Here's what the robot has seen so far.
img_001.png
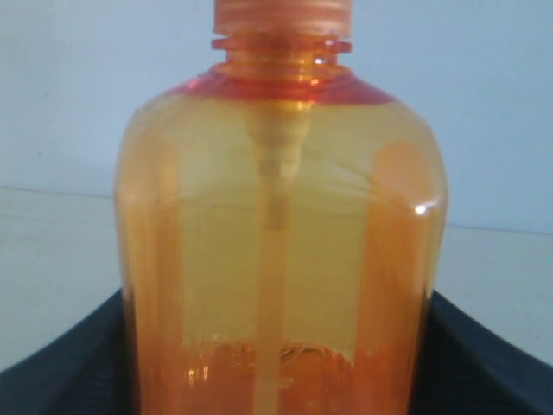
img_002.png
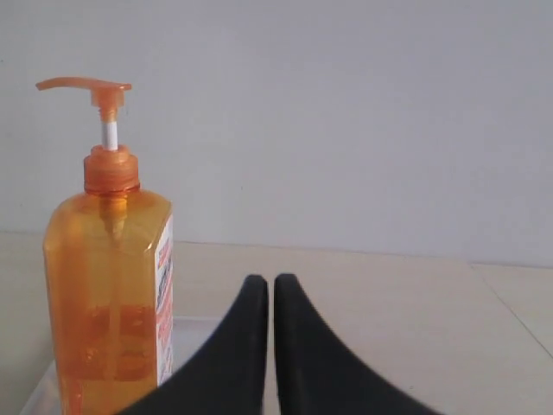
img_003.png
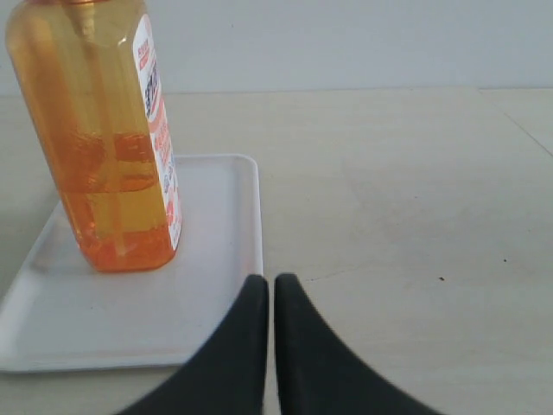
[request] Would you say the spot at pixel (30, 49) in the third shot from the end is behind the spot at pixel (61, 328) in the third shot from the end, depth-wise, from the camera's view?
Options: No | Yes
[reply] Yes
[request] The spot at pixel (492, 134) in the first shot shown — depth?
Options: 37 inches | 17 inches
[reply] 17 inches
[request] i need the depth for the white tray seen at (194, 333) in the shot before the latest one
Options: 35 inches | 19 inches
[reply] 19 inches
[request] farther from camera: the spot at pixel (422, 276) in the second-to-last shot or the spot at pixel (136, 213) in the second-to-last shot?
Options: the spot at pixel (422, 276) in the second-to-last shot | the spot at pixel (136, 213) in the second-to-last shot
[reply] the spot at pixel (422, 276) in the second-to-last shot
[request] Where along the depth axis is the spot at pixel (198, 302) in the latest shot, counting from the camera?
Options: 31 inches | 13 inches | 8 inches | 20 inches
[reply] 13 inches
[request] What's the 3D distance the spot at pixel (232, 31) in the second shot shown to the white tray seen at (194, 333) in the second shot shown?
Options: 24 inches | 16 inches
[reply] 16 inches
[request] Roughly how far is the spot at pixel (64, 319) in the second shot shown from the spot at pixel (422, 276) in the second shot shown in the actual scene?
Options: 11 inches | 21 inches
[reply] 21 inches
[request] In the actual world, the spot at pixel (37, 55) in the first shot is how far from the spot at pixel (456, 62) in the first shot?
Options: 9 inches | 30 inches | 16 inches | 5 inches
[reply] 16 inches
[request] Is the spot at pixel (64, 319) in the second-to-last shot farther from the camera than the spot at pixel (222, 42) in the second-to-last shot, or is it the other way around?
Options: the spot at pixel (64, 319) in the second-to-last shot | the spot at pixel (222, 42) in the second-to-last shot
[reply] the spot at pixel (222, 42) in the second-to-last shot
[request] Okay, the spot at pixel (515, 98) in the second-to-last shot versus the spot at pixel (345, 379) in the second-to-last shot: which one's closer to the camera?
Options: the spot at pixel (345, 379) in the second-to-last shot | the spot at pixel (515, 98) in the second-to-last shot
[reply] the spot at pixel (345, 379) in the second-to-last shot
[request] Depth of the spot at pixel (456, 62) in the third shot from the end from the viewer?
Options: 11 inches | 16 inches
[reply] 16 inches
